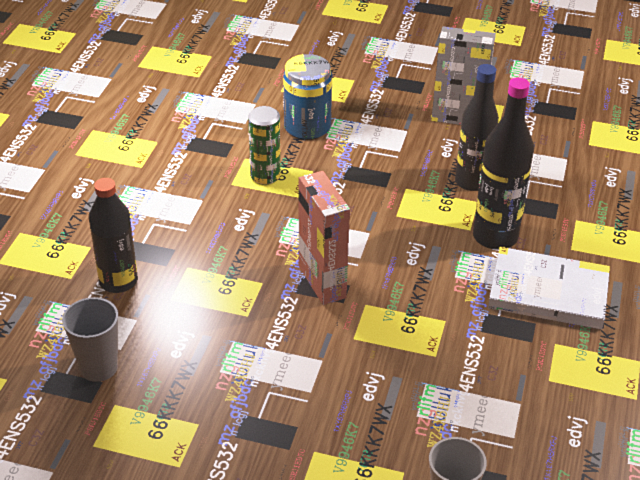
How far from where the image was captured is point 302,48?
7.555 ft

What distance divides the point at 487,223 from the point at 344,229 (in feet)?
0.929

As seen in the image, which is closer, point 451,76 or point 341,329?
point 341,329

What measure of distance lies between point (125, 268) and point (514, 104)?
63.9 cm

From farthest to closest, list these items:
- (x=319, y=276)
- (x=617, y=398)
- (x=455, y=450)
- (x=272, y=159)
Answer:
(x=272, y=159) → (x=319, y=276) → (x=617, y=398) → (x=455, y=450)

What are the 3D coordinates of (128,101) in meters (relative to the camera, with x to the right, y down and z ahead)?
(-0.362, -0.262, 2.159)

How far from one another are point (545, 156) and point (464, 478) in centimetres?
74.7

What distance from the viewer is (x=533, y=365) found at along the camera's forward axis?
5.521 ft

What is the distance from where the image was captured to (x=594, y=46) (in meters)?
2.324

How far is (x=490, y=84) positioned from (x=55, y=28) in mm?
974

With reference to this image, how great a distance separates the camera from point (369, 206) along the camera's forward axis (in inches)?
76.53

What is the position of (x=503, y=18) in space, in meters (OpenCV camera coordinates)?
(0.385, -0.465, 2.399)

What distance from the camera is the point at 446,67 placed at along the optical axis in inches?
80.44

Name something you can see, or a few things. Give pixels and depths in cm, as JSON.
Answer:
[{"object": "cup", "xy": [93, 349], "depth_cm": 159.0}]

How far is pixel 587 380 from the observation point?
5.456 feet

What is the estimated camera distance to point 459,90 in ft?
6.789

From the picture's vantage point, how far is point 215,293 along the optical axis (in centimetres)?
178.4

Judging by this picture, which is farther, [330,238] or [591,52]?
[591,52]
